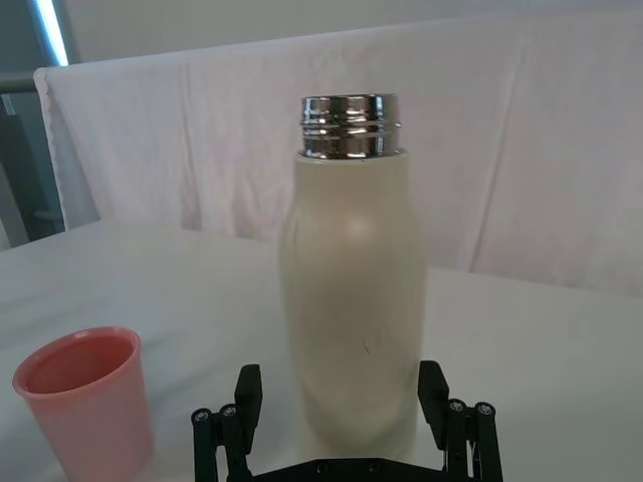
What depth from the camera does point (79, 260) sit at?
2.034ft

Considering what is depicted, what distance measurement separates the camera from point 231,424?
0.14 m

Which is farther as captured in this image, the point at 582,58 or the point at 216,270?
the point at 216,270

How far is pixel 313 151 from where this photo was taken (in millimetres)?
150

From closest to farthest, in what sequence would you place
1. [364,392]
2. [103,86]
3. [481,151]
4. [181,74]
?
[364,392], [481,151], [181,74], [103,86]

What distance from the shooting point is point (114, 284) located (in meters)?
0.53

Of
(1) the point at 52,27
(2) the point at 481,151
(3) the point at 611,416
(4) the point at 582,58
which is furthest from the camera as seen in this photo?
(1) the point at 52,27

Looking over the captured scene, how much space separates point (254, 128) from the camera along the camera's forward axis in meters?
0.66

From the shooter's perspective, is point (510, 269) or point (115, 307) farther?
point (510, 269)

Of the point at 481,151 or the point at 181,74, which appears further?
the point at 181,74

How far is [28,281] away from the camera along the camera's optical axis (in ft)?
1.82

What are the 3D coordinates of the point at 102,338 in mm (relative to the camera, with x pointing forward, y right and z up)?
(267, -151, -62)

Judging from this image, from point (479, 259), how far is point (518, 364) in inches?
9.05

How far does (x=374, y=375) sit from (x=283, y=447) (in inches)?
5.70

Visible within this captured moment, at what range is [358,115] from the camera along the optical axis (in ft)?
0.46

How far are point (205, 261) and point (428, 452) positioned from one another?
429mm

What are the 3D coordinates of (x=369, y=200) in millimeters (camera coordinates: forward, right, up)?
(148, 17, 18)

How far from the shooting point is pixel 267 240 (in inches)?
28.82

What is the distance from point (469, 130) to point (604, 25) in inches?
6.47

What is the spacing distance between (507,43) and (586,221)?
0.761 ft

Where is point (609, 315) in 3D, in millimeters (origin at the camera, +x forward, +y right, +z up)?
(409, 297, -72)

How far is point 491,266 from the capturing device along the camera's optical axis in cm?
54.8

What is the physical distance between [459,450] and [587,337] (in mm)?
316
